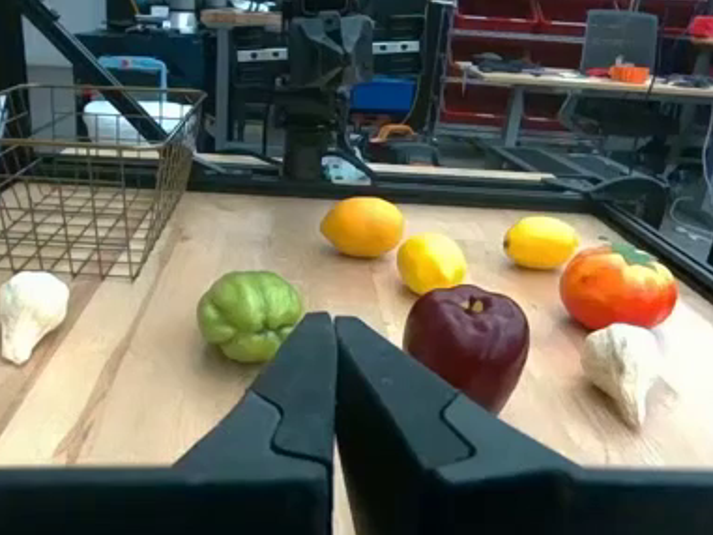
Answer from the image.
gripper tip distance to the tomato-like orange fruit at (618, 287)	420 millimetres
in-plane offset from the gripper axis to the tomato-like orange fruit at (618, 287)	right 242 millimetres and down 139 millimetres
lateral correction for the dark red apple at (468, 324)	right
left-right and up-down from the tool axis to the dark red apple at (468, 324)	right 92 millimetres and down 106 millimetres
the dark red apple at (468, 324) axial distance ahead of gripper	197 millimetres
